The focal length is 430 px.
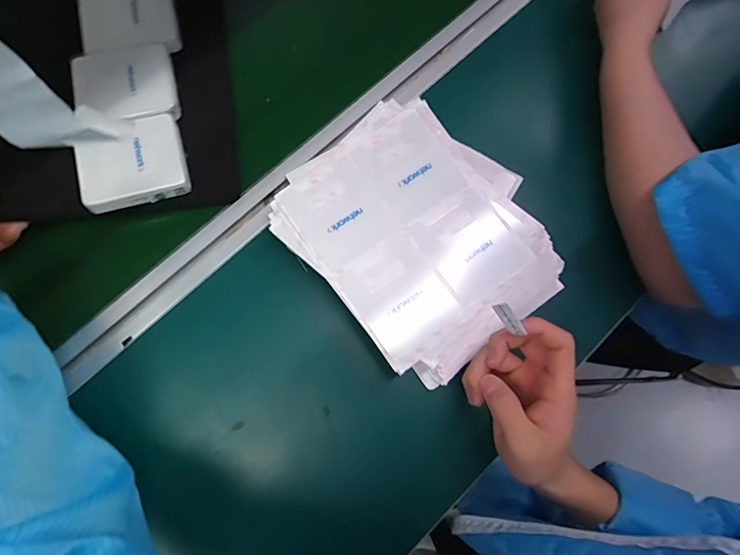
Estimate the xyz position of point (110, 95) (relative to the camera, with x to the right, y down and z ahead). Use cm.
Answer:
(-25.8, -18.2, 40.9)

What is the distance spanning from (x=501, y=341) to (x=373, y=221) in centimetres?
14.9

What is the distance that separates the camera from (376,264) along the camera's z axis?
0.380m

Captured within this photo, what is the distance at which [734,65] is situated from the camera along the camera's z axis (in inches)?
20.13

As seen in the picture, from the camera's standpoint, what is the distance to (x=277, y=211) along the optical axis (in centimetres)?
38.3

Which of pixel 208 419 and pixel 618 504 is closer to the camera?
pixel 618 504

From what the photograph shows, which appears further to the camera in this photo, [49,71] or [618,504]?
[49,71]

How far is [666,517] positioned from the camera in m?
0.356

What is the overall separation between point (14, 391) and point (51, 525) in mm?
95

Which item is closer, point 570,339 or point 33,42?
point 570,339

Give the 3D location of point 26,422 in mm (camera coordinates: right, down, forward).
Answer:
(-226, 96, 266)

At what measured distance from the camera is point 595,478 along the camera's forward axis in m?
0.361

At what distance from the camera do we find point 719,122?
57.6 cm

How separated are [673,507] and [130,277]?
52.7 centimetres

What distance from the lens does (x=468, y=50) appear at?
505 millimetres

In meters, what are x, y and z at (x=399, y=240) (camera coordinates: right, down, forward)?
(0.026, -0.034, 0.387)

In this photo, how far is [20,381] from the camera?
0.918 feet

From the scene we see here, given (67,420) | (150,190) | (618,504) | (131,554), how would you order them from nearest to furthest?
(131,554)
(67,420)
(618,504)
(150,190)

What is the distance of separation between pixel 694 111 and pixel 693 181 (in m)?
0.364

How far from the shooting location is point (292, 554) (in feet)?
1.343

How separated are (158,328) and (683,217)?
0.462m

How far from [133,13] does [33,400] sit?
0.395 m

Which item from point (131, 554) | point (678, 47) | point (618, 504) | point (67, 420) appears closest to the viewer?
point (131, 554)
